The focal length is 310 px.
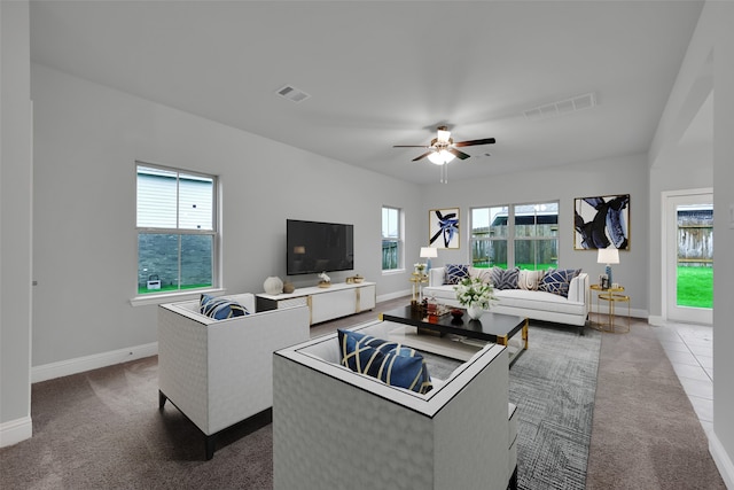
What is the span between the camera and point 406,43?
2424 millimetres

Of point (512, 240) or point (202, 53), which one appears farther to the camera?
point (512, 240)

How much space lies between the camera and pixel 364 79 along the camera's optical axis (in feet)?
9.68

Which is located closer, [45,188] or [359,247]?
[45,188]

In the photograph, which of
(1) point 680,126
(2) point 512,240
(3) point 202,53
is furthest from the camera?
(2) point 512,240

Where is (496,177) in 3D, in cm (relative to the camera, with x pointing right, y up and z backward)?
(278, 146, -678)

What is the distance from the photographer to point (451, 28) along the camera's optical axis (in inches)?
89.0

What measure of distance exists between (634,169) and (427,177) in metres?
3.60

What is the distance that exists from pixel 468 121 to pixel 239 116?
2774 mm

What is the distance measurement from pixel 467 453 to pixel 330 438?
45cm

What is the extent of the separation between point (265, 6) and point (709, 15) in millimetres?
2772

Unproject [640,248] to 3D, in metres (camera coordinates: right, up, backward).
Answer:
(4.62, -0.06, -5.32)

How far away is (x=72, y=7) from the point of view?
213 cm

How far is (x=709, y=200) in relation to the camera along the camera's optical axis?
4.47 metres

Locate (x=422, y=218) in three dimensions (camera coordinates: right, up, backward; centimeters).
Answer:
(139, 66, -786)

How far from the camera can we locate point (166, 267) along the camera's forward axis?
145 inches

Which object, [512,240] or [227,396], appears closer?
[227,396]

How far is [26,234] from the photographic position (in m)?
2.03

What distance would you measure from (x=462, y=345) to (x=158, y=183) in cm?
387

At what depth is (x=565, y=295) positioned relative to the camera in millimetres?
4676

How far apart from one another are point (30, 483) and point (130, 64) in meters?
3.03

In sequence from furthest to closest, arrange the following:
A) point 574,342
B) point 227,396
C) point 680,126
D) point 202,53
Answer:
point 574,342, point 680,126, point 202,53, point 227,396

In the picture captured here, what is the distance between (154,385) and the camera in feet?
8.86
